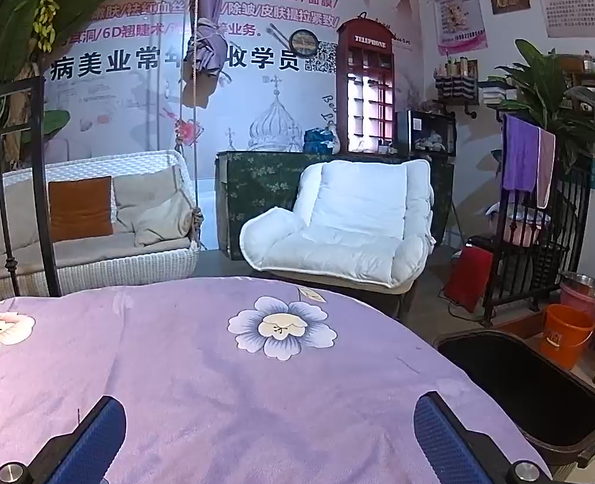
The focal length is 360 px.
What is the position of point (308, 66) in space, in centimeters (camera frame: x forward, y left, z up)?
(276.0, -11.6, 146.6)

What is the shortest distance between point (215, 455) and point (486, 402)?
27.1 centimetres

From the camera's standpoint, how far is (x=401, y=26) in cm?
296.0

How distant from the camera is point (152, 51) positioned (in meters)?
2.289

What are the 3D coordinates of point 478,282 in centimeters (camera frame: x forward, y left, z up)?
(169.5, -93.9, -17.8)

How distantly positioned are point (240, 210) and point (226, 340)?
6.580 feet

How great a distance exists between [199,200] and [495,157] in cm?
214.9

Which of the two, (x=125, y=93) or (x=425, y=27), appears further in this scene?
(x=425, y=27)

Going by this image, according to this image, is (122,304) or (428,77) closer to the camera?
(122,304)

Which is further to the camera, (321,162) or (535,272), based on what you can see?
(321,162)

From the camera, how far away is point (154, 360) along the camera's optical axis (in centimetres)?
38.9

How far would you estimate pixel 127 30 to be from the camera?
7.131ft

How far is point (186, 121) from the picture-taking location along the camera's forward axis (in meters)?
2.520

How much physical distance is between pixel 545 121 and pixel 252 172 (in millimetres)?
1961

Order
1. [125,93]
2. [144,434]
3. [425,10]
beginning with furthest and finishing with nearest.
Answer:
[425,10] → [125,93] → [144,434]

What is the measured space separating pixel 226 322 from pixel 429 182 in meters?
1.760

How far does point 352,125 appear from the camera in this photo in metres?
2.920

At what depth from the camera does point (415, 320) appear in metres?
1.624

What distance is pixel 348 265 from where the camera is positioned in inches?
53.91

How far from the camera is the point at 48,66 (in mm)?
2003

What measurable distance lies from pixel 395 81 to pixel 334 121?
2.556 ft

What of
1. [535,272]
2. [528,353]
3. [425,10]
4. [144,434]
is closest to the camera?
[144,434]

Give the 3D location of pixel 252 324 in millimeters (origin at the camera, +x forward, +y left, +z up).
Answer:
(473, 61, -110)
